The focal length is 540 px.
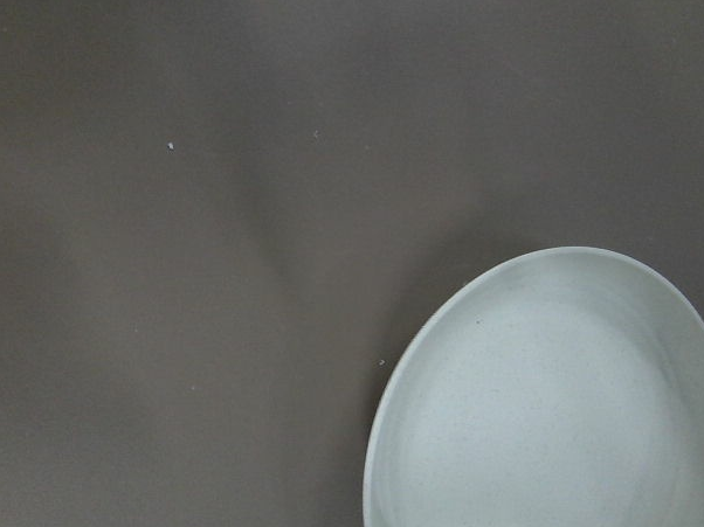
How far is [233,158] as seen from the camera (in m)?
0.225

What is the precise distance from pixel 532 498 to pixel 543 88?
0.203 meters

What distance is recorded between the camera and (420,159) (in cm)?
25.1

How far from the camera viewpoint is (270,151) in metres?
0.230

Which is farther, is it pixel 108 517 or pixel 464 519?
pixel 464 519

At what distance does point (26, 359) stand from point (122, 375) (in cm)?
3.4

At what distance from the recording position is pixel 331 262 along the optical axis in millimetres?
238

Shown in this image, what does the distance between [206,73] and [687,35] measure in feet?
0.862

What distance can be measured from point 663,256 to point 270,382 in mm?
223

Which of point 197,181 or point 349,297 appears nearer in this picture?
point 197,181

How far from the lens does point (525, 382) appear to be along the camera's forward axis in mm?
265

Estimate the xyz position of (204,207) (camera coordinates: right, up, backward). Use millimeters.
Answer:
(-60, 23, -221)

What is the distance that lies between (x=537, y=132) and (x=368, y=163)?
9.1cm

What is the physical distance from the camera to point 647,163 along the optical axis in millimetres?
292

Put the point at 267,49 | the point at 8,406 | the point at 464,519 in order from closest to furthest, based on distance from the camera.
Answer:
1. the point at 8,406
2. the point at 267,49
3. the point at 464,519

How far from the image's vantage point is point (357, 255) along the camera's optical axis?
24.2 centimetres

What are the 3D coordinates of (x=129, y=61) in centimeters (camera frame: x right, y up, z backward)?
(-8.7, 7.9, -21.2)

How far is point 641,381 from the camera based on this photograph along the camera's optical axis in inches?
11.25

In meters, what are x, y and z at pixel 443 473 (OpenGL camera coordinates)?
(0.042, -0.097, -0.252)

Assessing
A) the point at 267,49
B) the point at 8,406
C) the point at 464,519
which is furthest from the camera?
the point at 464,519

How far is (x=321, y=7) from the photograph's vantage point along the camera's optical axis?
23.6 cm

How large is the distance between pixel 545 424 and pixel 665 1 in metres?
0.238
